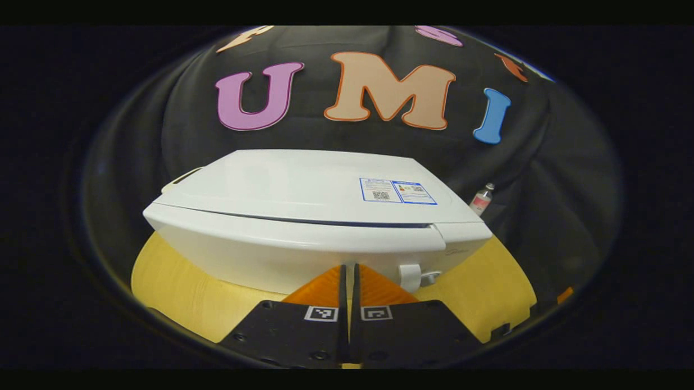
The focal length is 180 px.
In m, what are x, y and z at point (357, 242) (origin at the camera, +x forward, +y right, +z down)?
(0.134, 0.008, 0.041)

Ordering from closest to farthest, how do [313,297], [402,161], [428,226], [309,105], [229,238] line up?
[313,297] < [229,238] < [428,226] < [402,161] < [309,105]

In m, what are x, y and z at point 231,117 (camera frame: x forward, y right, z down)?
(0.416, -0.355, -0.273)

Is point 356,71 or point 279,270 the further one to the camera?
point 356,71

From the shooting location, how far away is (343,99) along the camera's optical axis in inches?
15.55

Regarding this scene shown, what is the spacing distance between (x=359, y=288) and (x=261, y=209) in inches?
4.59

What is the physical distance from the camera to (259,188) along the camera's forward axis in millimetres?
188

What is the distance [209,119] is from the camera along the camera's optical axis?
0.411 meters

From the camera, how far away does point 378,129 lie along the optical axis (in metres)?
0.450

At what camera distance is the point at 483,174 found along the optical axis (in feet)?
1.635

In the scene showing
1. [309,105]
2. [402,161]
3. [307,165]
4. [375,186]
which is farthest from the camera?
[309,105]

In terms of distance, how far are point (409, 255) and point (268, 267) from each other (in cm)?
13.5

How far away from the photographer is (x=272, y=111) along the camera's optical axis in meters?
0.416

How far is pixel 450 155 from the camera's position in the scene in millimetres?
495

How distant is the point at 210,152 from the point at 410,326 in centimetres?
69.2

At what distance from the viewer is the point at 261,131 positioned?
45.1cm

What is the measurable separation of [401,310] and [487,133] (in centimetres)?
62.5

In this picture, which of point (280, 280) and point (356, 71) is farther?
point (356, 71)

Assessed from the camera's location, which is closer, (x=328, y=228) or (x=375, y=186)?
(x=328, y=228)

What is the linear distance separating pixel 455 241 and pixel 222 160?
0.369m

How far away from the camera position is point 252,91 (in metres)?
0.375

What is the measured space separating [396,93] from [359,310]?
0.493 metres

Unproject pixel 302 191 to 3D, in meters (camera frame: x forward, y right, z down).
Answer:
(0.192, -0.049, -0.005)
